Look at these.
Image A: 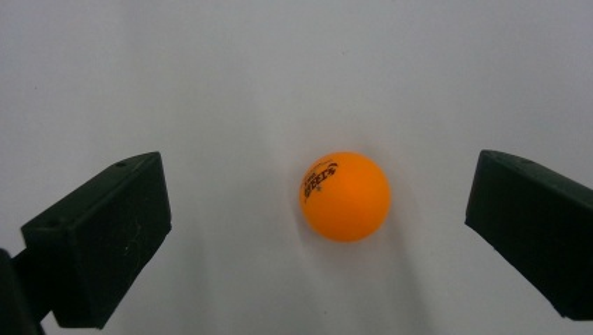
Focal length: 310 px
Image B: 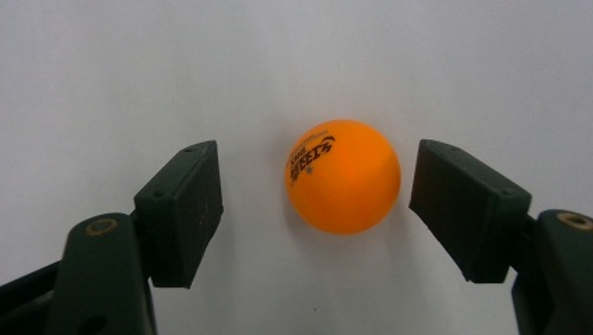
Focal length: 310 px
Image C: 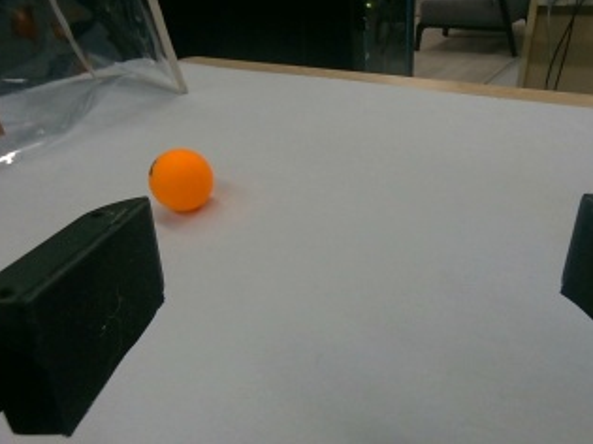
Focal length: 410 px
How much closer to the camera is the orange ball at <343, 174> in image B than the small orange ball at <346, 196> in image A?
29 mm
